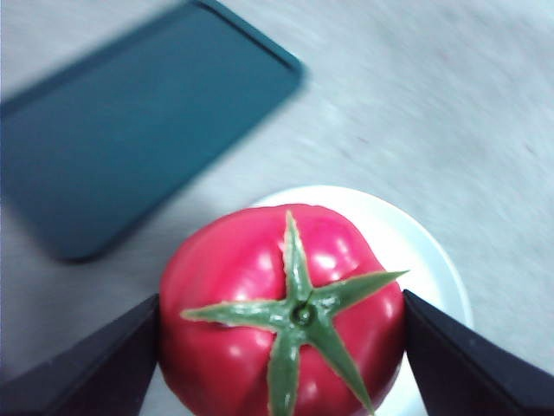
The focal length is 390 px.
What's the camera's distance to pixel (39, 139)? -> Approximately 12.3 inches
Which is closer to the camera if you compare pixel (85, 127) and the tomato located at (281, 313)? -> The tomato located at (281, 313)
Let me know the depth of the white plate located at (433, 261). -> Approximately 11.8 inches
